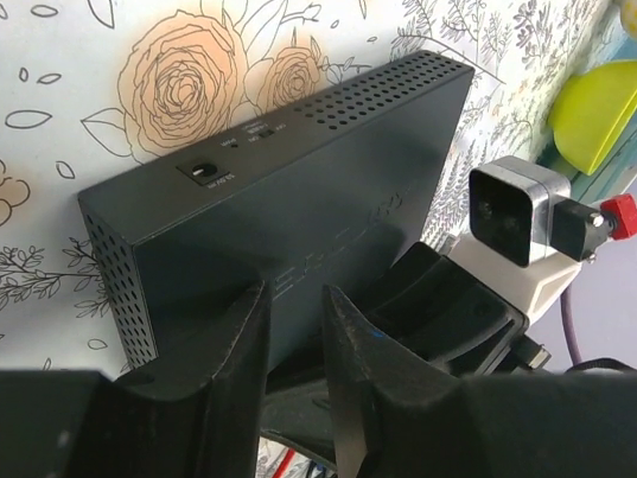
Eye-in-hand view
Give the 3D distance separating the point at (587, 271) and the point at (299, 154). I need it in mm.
Approximately 750 millimeters.
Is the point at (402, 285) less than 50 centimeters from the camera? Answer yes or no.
Yes.
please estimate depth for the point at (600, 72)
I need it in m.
Approximately 0.432 meters.
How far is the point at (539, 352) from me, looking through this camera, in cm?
Approximately 19.3 centimeters.
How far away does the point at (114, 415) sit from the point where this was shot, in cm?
Approximately 3.3 centimeters.
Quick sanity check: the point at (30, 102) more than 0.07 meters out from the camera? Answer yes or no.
Yes.
